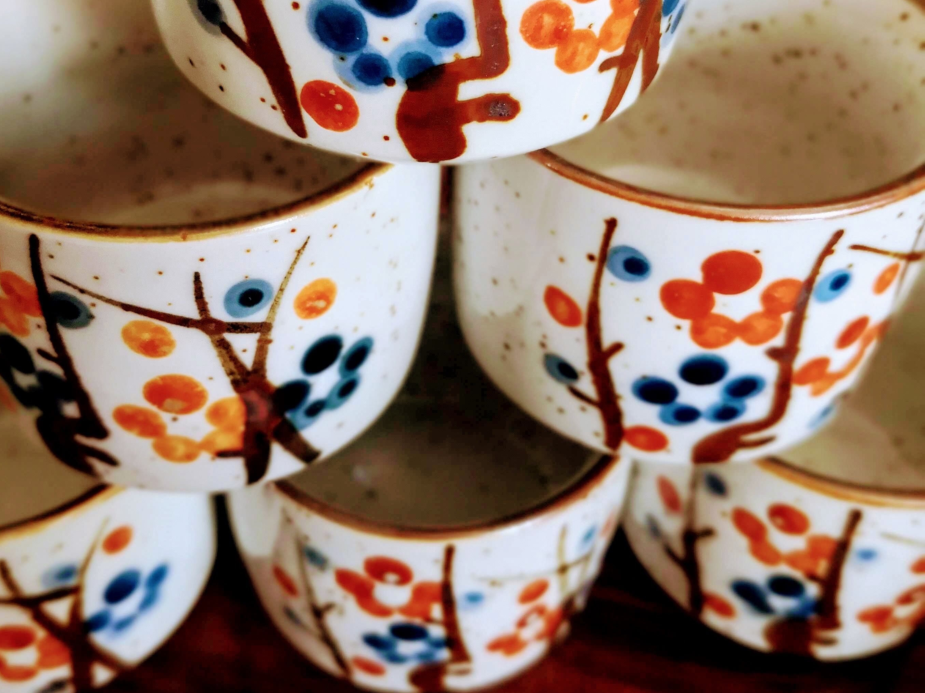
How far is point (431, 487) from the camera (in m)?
0.188
